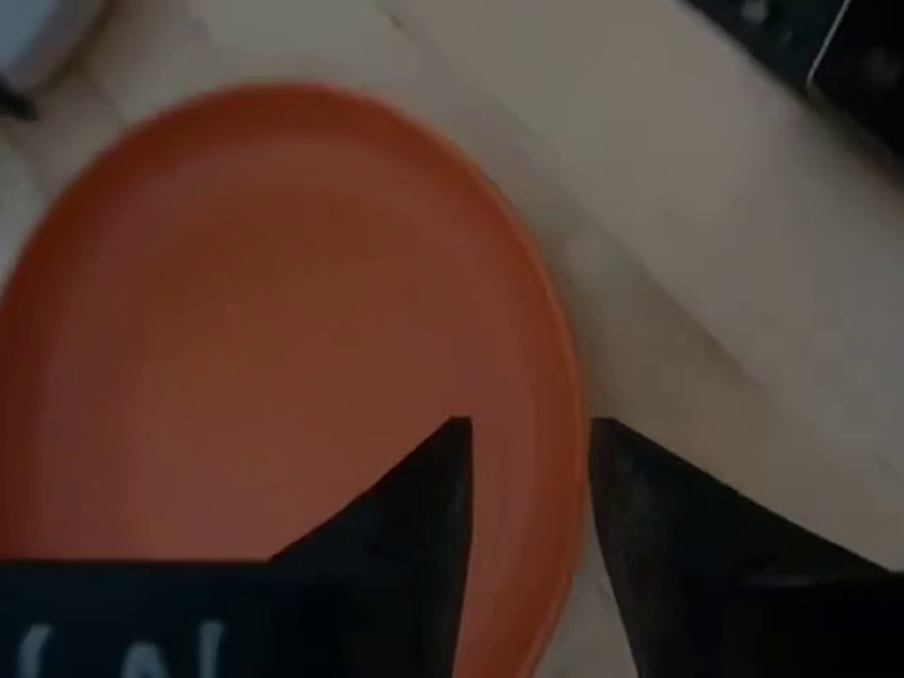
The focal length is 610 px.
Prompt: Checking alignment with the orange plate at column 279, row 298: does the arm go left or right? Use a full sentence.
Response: The orange plate lies to the gripper's left.

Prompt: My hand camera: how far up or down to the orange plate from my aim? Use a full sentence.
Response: On the wrist cam picture, the orange plate is away from where the fingers aim, vertically, by 0.5 cm up.

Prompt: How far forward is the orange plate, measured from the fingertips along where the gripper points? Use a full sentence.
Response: The gripper's remaining advance to be level with the orange plate is 8.3 cm.

